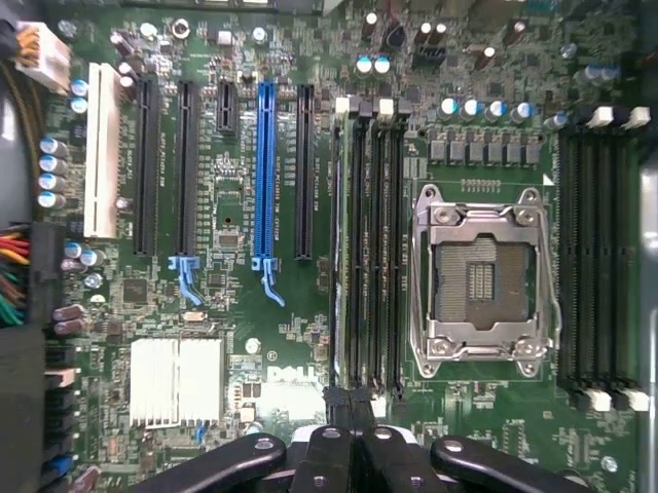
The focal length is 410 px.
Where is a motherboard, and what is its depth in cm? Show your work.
Position in the image: (357, 195)
Opposite edges: (67, 246), (635, 246)
Apparent size = 635 - 67 = 568 px
Physical size ≈ 30.2 cm
Distance = focal length · physical size / apparent size = 410 · 30.2 / 568 = 21.8 cm
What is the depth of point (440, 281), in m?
0.21
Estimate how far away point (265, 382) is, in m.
0.21
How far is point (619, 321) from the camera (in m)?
0.22
